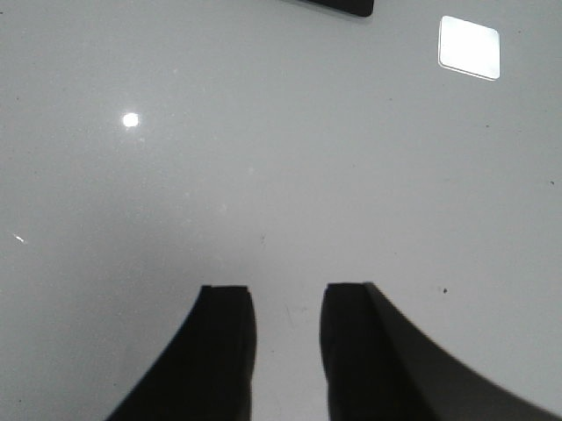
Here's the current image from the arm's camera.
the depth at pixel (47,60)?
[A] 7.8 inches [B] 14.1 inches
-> [B] 14.1 inches
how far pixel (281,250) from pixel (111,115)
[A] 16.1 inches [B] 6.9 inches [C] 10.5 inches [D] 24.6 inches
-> [B] 6.9 inches
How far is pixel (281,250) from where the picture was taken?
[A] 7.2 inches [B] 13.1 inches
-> [B] 13.1 inches
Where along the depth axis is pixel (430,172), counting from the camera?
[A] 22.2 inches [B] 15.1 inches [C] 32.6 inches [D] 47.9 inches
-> [B] 15.1 inches
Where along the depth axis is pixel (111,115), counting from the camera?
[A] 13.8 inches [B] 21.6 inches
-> [A] 13.8 inches
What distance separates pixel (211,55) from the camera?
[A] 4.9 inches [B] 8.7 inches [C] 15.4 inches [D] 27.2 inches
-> [C] 15.4 inches
